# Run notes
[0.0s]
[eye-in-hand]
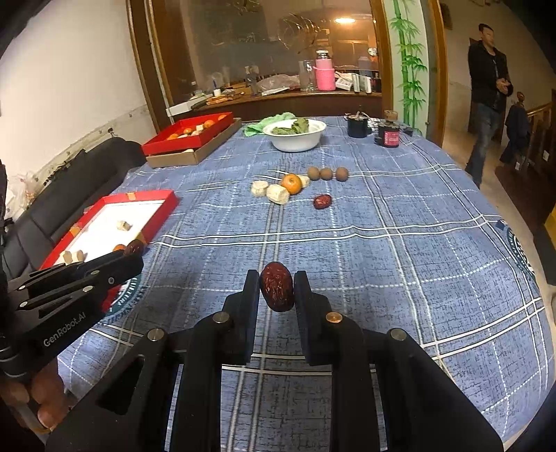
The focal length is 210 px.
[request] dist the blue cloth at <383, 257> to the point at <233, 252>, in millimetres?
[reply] 178 millimeters
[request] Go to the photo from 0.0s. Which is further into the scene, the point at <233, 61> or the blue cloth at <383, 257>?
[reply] the point at <233, 61>
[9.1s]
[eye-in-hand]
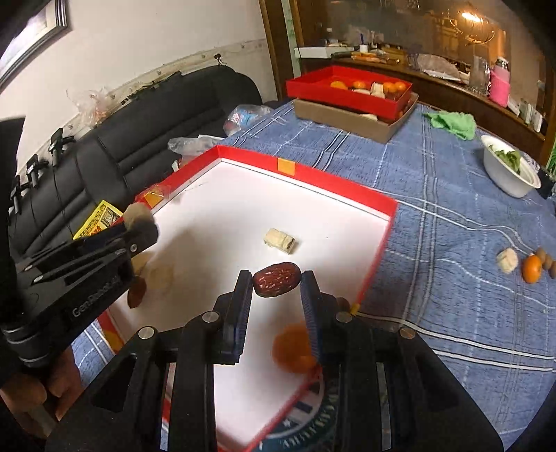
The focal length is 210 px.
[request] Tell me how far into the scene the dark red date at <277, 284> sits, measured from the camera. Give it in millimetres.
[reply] 113 millimeters
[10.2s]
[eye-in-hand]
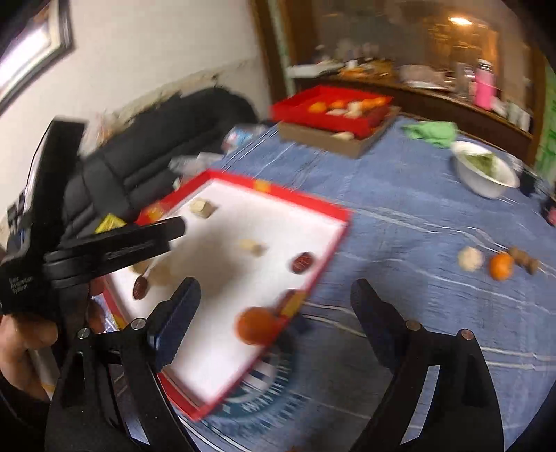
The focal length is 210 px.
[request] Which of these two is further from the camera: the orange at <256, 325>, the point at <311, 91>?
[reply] the point at <311, 91>
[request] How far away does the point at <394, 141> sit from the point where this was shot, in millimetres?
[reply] 403 millimeters
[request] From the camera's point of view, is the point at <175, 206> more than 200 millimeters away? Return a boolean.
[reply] true
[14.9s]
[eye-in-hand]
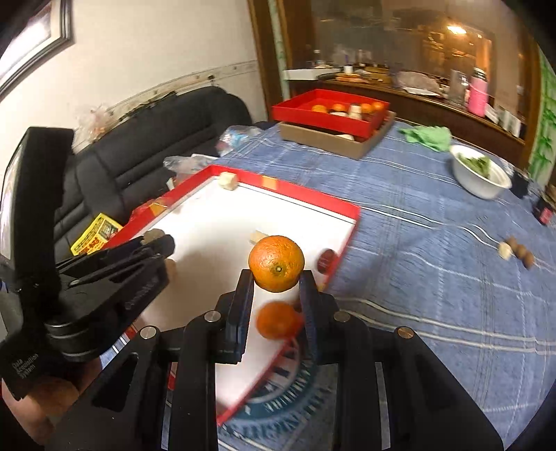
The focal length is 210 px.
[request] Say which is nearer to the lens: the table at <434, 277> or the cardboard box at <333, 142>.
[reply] the table
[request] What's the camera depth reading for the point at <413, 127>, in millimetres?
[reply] 466 millimeters
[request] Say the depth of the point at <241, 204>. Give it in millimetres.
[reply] 302 millimeters
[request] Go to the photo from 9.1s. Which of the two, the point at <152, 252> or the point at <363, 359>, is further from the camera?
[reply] the point at <152, 252>
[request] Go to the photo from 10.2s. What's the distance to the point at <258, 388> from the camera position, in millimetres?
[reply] 142 millimeters
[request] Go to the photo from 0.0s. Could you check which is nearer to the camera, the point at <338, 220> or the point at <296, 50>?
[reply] the point at <338, 220>
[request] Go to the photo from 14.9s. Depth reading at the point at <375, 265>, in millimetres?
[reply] 208 millimeters
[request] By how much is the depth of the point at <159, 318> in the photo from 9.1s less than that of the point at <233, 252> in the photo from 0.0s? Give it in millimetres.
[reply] 103 millimeters
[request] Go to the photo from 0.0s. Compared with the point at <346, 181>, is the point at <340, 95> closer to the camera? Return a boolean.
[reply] false
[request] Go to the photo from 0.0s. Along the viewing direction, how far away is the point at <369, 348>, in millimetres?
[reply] 61 millimeters
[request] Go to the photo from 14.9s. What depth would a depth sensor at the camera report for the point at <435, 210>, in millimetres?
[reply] 252 millimeters
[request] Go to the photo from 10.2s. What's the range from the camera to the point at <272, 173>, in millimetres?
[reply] 371 millimeters
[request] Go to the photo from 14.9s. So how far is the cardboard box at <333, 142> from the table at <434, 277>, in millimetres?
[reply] 310 millimeters
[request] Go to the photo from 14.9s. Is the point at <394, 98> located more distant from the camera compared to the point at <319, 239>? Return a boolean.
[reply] true
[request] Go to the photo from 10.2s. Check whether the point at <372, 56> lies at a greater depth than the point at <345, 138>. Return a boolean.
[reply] true
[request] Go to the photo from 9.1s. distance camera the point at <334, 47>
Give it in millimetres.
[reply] 691 millimeters
